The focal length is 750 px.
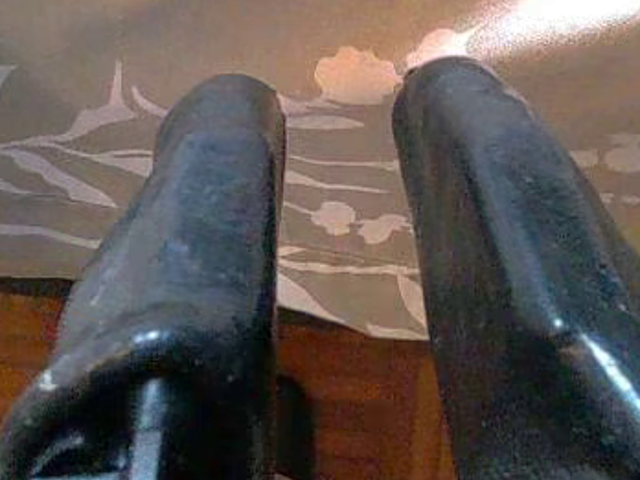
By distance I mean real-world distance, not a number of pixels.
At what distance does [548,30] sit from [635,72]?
0.86 inches

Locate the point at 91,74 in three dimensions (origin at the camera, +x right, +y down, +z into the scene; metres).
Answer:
(-0.057, -0.042, 0.185)

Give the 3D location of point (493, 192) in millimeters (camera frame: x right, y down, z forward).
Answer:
(16, -4, 66)

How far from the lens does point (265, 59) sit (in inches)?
6.59

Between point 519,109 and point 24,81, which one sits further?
point 24,81

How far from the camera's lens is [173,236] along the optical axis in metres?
0.061

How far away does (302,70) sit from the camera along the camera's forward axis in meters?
0.169

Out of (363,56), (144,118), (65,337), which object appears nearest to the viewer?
(65,337)

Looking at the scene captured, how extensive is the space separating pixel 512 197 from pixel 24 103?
0.175 m

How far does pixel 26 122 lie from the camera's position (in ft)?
0.710

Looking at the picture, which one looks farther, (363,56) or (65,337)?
(363,56)

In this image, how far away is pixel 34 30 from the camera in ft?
0.551

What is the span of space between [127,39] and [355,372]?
569 millimetres

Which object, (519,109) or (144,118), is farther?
(144,118)

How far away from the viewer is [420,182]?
0.309ft

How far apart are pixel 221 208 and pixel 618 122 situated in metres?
0.129

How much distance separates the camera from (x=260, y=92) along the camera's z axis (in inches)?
3.44

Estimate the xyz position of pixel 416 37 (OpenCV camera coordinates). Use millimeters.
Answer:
(21, -43, 155)

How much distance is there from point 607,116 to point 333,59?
63 mm

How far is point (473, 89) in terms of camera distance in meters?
0.084

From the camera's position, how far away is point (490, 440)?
0.067 m

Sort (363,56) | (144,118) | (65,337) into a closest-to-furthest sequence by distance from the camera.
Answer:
1. (65,337)
2. (363,56)
3. (144,118)
